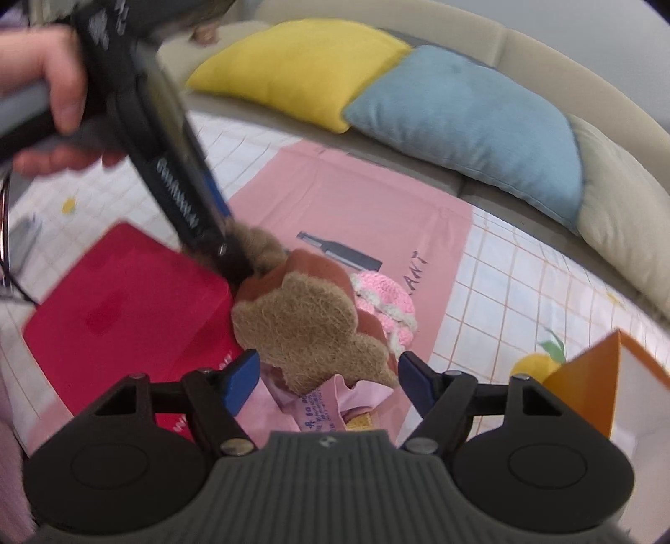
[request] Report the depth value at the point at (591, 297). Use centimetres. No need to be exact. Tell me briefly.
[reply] Maybe 34 centimetres.
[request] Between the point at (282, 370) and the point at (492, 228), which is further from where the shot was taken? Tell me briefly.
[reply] Farther: the point at (492, 228)
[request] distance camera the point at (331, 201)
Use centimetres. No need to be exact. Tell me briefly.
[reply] I'd say 39 centimetres.
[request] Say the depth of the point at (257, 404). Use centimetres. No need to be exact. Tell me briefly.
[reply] It's about 20 centimetres away.
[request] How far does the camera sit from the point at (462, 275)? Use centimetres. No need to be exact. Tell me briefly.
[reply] I'd estimate 34 centimetres.
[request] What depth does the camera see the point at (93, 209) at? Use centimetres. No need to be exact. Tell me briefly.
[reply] The point at (93, 209) sits about 36 centimetres away.
